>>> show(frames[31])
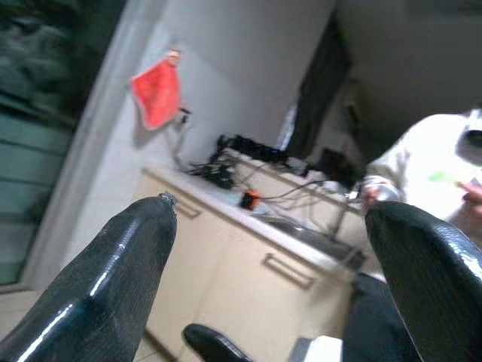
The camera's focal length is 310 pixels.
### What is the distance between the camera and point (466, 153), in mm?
873 mm.

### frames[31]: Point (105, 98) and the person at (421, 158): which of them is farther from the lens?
Point (105, 98).

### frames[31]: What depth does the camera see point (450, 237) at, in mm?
68 mm.

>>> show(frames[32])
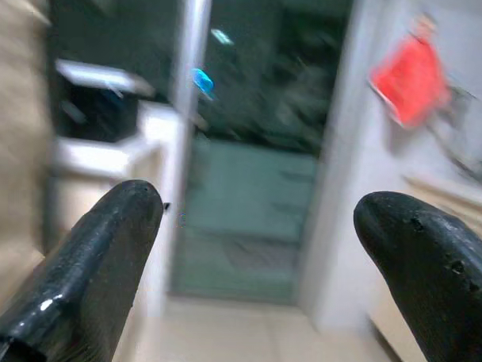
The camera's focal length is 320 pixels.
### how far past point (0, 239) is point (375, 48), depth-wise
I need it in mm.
642 mm.

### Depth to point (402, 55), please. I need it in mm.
972 mm.

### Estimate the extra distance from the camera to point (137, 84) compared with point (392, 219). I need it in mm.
694 mm.

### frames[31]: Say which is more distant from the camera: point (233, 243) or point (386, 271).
Point (233, 243).

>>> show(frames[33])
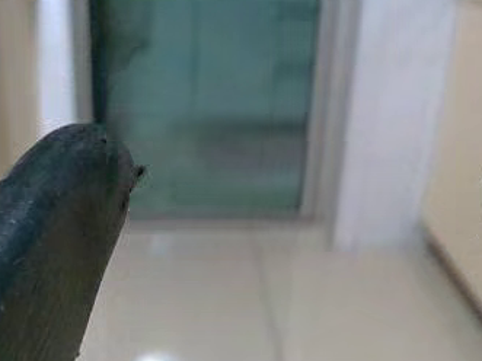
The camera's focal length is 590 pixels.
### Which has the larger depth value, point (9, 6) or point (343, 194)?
Point (343, 194).

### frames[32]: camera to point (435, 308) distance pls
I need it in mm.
70 mm.

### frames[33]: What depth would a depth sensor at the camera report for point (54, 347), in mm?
77 mm.

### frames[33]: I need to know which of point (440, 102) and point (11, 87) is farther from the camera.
Point (440, 102).

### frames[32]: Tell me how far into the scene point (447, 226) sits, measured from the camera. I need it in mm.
68 mm.

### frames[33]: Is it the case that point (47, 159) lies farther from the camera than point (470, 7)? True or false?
False.

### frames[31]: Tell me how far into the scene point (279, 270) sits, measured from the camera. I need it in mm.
1040 mm.

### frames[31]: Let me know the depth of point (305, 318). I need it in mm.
992 mm.

